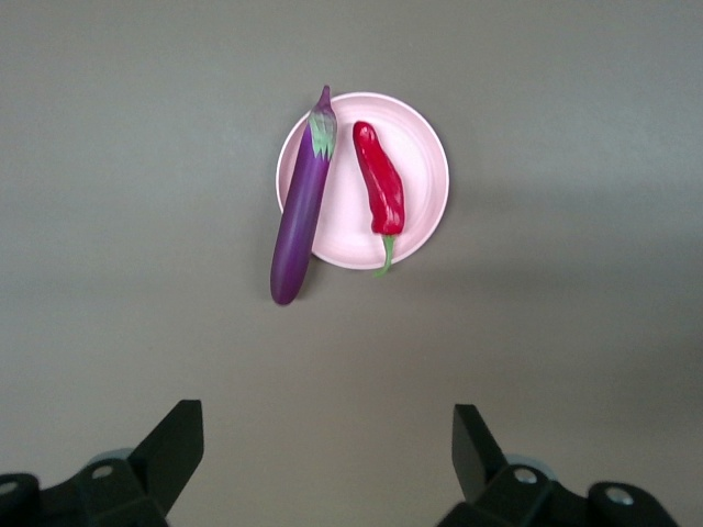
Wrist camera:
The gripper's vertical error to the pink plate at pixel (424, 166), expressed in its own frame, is 152 mm up.
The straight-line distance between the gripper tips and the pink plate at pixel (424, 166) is 394 mm.
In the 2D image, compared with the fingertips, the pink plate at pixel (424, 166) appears higher.
